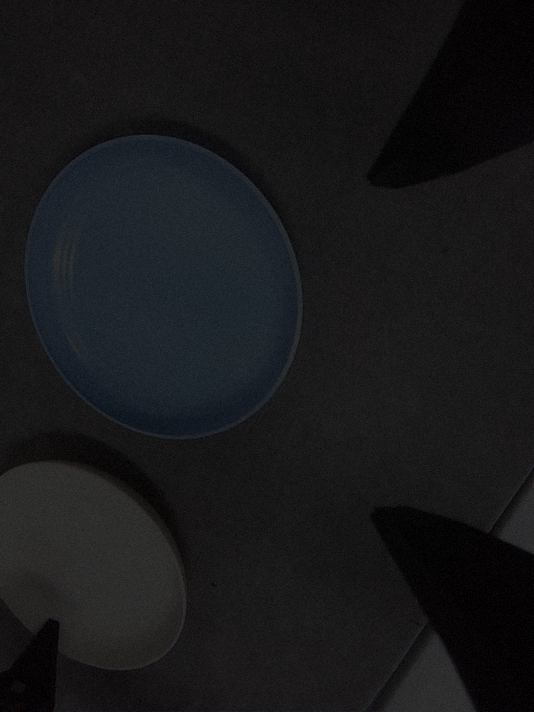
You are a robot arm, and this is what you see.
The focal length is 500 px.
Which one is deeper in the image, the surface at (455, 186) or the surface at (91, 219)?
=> The surface at (91, 219)
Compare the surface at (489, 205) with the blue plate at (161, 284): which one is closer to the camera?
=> The surface at (489, 205)
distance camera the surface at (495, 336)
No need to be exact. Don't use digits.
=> Three hundred millimetres
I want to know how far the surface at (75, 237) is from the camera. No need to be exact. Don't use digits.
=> Three hundred fifty-seven millimetres
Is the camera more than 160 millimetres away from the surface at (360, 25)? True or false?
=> True
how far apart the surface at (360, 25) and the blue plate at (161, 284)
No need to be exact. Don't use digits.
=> One hundred ninety-eight millimetres
